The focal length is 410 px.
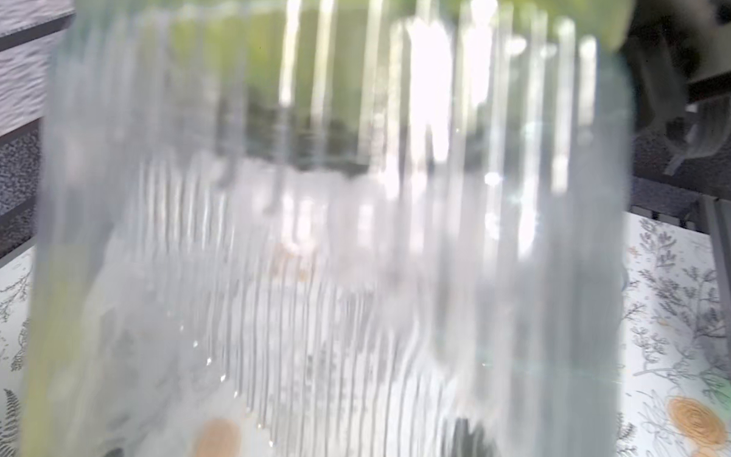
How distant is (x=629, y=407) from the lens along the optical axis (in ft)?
1.324

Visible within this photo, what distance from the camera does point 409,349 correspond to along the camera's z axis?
4.8cm

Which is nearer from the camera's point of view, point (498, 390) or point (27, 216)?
point (498, 390)

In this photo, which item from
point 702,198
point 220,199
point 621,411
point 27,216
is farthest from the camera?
point 702,198

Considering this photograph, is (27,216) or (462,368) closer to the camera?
(462,368)

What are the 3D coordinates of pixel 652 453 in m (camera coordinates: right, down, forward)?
(0.219, 0.165, 0.377)

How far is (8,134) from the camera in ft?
1.379

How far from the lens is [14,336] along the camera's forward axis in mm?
359

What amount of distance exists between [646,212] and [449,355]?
2.294 ft

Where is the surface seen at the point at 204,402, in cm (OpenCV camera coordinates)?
(-1.8, 1.9, 4.4)

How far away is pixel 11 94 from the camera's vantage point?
0.410m

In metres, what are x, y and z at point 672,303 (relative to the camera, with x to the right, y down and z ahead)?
(0.307, 0.072, 0.494)

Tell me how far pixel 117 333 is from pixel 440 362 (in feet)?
0.123

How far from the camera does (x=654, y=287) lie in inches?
20.04

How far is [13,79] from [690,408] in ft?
2.445

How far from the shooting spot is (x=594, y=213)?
5.8cm

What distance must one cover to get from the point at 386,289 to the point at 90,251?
36 millimetres

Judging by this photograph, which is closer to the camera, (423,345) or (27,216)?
(423,345)

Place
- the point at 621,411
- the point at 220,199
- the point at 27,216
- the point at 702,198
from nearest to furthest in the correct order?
the point at 220,199 → the point at 621,411 → the point at 27,216 → the point at 702,198

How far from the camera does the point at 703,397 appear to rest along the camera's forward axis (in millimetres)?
420

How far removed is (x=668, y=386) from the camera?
0.423m

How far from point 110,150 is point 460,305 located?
0.044 meters

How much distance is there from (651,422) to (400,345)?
438 mm
